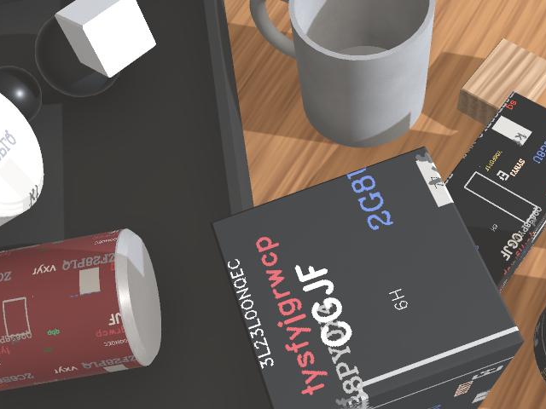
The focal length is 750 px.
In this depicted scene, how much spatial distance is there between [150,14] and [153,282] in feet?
0.690

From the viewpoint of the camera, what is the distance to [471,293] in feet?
0.670

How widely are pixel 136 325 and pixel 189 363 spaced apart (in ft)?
0.201

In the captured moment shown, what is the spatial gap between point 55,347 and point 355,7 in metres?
0.267

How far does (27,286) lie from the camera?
368 millimetres

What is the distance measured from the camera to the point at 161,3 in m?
0.534

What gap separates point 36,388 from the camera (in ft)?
1.385

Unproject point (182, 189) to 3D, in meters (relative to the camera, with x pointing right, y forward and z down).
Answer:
(-0.056, 0.466, -0.009)

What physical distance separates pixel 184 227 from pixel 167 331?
66mm

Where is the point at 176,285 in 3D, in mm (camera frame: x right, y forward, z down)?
(-57, 439, 48)

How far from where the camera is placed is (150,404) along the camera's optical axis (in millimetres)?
411

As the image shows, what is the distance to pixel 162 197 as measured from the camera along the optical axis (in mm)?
466

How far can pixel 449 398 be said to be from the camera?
24.1 centimetres

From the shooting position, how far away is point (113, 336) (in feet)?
1.198

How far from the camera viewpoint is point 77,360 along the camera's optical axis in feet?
1.220

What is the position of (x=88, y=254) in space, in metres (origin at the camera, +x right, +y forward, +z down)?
(-0.093, 0.375, 0.025)

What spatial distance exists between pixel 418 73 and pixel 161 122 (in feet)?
0.561

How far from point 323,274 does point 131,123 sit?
310 millimetres
